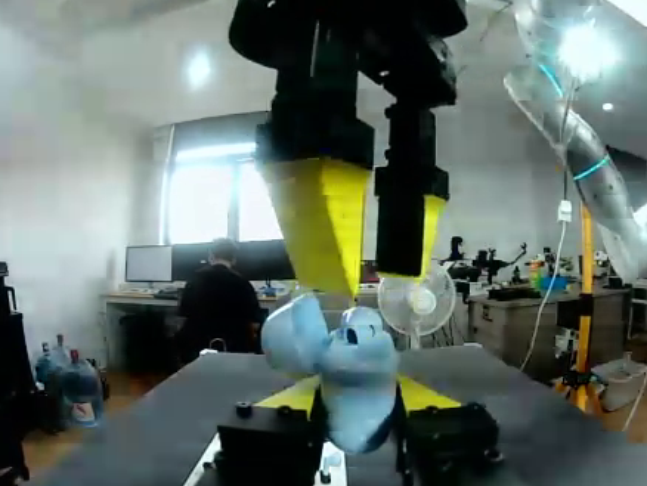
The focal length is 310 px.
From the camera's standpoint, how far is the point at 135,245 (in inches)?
102.27

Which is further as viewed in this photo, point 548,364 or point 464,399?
point 548,364

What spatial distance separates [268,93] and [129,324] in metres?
2.53

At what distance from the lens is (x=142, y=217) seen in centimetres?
295.0

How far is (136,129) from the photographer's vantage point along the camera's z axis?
2.77 metres

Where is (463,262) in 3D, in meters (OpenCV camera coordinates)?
(0.828, 0.109, 1.719)

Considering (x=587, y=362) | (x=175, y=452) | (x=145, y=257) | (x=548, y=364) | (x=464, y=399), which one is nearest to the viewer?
(x=175, y=452)

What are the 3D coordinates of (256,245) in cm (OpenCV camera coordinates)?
(-53.4, 2.0, 243.0)

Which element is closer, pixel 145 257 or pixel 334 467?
pixel 334 467

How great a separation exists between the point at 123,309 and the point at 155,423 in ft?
9.13

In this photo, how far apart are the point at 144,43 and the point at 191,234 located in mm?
1938

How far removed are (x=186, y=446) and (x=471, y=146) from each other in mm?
3154

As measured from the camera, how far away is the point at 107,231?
241.9 centimetres

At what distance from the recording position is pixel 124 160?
264.8 cm

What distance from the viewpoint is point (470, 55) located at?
200.4cm

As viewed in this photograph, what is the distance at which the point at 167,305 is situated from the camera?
2150mm

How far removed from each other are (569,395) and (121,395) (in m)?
2.64

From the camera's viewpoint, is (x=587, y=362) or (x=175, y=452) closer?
(x=175, y=452)

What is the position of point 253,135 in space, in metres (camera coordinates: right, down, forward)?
(-0.727, -1.094, 2.981)

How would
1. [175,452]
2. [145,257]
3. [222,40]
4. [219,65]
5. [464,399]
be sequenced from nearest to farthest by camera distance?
[175,452]
[464,399]
[222,40]
[219,65]
[145,257]

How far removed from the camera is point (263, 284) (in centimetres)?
244.4

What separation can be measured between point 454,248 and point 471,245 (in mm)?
801

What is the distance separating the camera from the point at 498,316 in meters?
1.37
